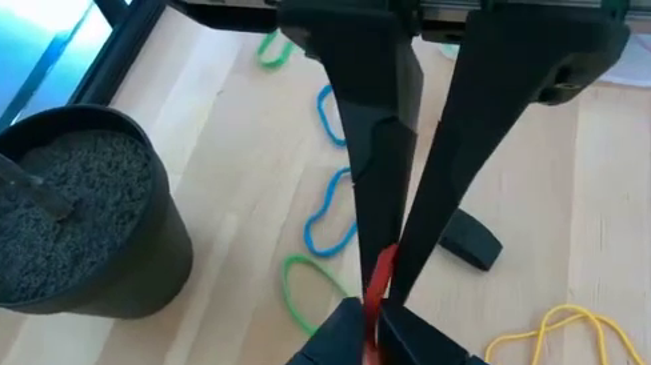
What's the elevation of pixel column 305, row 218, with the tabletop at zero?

0 mm.

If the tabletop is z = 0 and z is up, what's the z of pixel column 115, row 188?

82 mm.

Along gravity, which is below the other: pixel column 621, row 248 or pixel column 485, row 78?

Pixel column 621, row 248.

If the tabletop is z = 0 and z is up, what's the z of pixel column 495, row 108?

188 mm.

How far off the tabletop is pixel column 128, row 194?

83 mm.

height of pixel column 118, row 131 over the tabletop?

86 mm.

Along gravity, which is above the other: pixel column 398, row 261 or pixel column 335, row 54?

Pixel column 335, row 54.

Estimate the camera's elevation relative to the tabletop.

270 mm.

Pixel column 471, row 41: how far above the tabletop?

199 mm.

